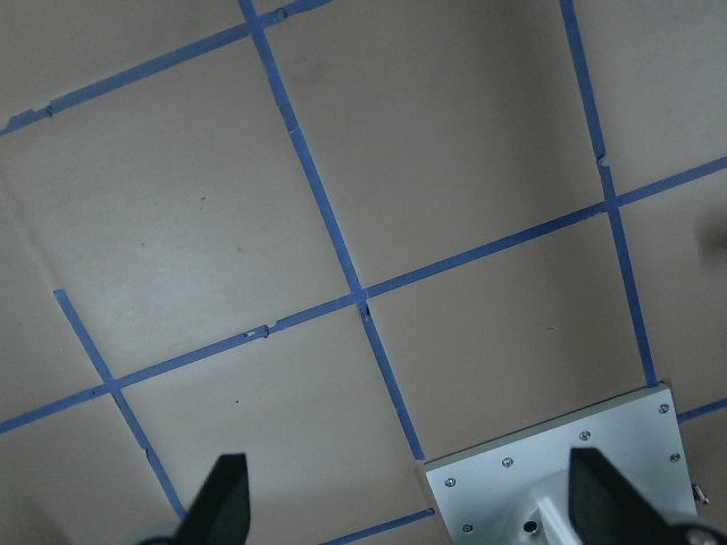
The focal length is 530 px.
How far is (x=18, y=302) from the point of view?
1.544 feet

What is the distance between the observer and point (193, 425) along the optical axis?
514 mm

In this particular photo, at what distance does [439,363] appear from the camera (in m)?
0.508

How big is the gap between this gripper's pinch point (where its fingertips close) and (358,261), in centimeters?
32.2

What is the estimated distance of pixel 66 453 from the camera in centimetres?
51.7

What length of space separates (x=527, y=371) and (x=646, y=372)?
4.76 inches

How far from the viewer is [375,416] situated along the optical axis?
1.711ft

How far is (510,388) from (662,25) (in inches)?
13.56

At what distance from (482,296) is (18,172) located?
41.5cm

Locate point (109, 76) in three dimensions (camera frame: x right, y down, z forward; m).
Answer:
(-0.204, -0.158, 0.420)

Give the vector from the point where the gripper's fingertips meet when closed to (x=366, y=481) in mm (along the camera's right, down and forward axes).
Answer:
(-11, 157, 383)

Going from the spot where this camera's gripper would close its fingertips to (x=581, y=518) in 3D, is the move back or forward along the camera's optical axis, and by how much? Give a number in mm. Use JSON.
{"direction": "back", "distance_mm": 23}

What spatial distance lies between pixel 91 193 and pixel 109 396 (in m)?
0.194

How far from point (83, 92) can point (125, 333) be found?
210 millimetres

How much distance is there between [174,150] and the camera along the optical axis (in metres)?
0.439

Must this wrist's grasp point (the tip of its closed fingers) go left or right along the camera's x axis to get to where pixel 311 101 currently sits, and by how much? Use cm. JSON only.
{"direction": "left", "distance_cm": 5.6}

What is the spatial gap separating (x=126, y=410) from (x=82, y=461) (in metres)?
0.076

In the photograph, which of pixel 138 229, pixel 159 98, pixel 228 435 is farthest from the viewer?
pixel 228 435

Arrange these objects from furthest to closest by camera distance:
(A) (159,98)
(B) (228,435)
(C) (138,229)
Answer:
(B) (228,435) → (C) (138,229) → (A) (159,98)

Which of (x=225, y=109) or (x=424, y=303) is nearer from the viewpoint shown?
(x=225, y=109)

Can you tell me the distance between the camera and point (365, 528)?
1.838ft

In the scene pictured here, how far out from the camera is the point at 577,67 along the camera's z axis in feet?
1.429

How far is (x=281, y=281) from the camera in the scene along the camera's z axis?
1.564 feet

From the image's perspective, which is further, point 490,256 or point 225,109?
point 490,256

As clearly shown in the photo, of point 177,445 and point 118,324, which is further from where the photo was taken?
point 177,445

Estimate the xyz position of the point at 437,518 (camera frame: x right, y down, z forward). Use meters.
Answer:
(0.077, 0.259, 0.558)

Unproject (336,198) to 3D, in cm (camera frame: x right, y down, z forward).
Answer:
(-2.4, -6.6, 45.7)
